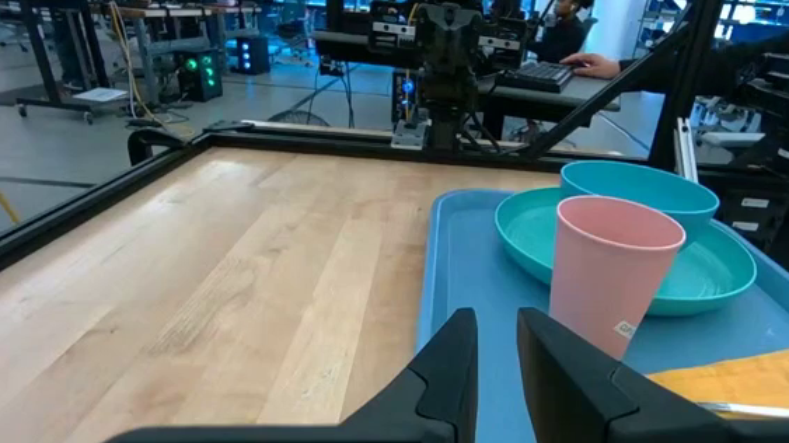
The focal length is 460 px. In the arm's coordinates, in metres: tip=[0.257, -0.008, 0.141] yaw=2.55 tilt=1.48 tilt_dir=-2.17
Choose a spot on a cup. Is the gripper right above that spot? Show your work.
Cup: pixel (641, 233)
Spot straight below the gripper: below the image
Error right in the image ≈ 0.133 m
Error up in the image ≈ 0.206 m
Image right, in the arm's axes = (cos(yaw), sin(yaw)) = (cos(2.55), sin(2.55)) = (-0.830, 0.558)
Image up, in the arm's axes = (-sin(yaw), cos(yaw)) = (-0.558, -0.830)
Move = error right × image right + error up × image up = 0.133 × (-0.830, 0.558) + 0.206 × (-0.558, -0.830) = (-0.225, -0.097) m
New position = tip + move = (0.257, -0.008) + (-0.225, -0.097) = (0.032, -0.105) m
Length of the move = √((-0.225)² + (-0.097)²) = 0.245 m
Lined up (within 0.02 m)? 0.245 ≥ 0.02, so no
